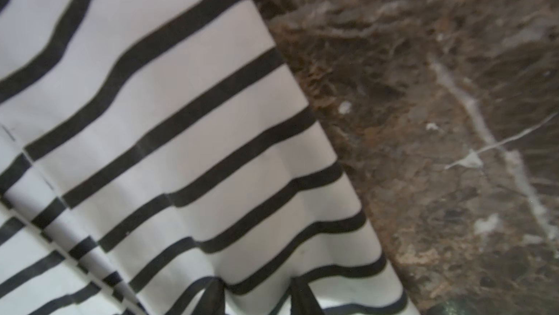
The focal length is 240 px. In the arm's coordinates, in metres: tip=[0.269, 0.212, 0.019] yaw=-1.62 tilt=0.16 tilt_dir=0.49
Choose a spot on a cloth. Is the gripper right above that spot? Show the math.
Cloth: at (124, 160)
Going straight down, the gripper lands at: (258, 292)
Gap right in the picture ≈ -0.047 m
Gap up in the picture ≈ 0.050 m
Picture right, in the arm's axes = (cos(yaw), sin(yaw)) = (cos(-1.62), sin(-1.62)) = (-0.049, -0.999)
Picture up, in the arm's axes = (-sin(yaw), cos(yaw)) = (0.999, -0.049)
Move = gap right × picture right + gap up × picture up = -0.047 × (-0.049, -0.999) + 0.050 × (0.999, -0.049) = (0.052, 0.045) m
New position = tip + move = (0.269, 0.212) + (0.052, 0.045) = (0.321, 0.257) m
Distance to move = √(0.052² + 0.045²) = 0.069 m
Lined up (within 0.02 m)? 0.069 ≥ 0.02, so no
